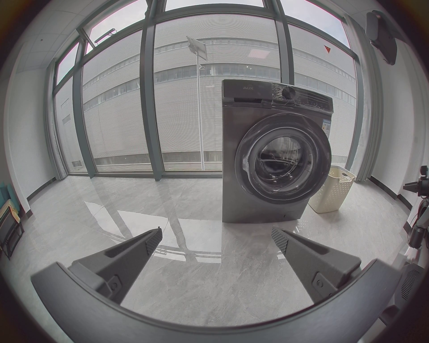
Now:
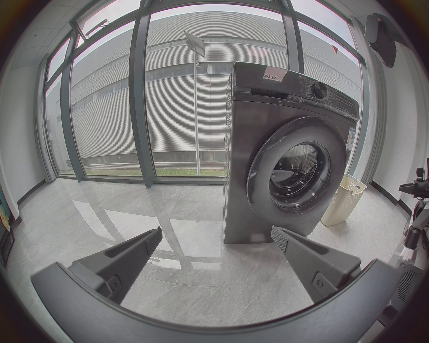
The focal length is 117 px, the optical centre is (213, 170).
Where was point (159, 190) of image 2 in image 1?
[167, 182]
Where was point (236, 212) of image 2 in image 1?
[230, 191]
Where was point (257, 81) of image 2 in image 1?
[238, 91]
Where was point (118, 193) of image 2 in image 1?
[129, 186]
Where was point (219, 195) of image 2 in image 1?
[219, 186]
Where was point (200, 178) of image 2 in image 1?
[204, 171]
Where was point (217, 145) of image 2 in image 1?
[218, 143]
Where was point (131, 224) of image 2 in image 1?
[143, 209]
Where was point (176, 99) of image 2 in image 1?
[181, 102]
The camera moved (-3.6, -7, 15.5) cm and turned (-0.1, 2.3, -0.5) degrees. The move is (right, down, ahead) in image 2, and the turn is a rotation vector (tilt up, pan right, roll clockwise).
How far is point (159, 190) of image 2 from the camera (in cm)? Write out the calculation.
Match in image 1: (167, 182)
Lens distortion: small
Corrected for the turn = (167, 182) rotated by (0.1, -2.3, 0.5) degrees = (161, 182)
Disparity in y = 182 − 190 = -8 px, too small to triangulate
Estimated depth ≈ 113.6 cm
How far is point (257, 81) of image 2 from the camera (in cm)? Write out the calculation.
Match in image 1: (238, 91)
Lens distortion: too large to triangulate
Estimated depth ≈ 27.0 cm
